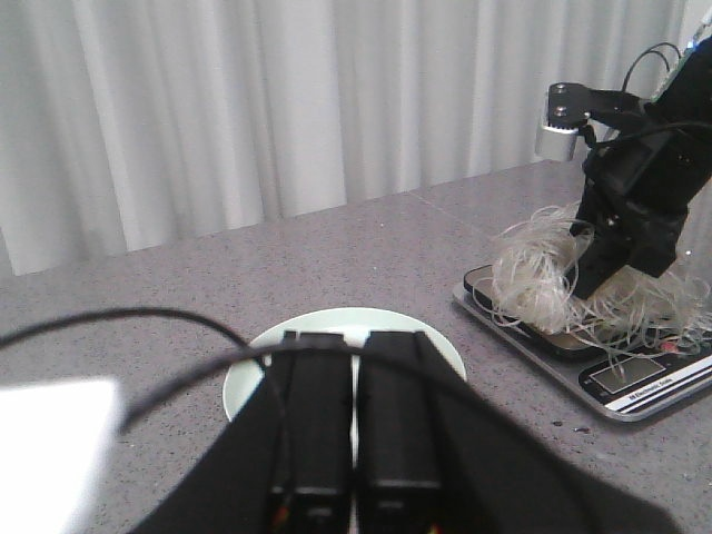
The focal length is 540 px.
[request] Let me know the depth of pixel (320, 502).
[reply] ~6.9 cm
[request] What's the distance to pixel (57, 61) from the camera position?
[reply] ~61.8 cm
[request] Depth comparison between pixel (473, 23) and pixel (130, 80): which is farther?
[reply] Pixel (473, 23)
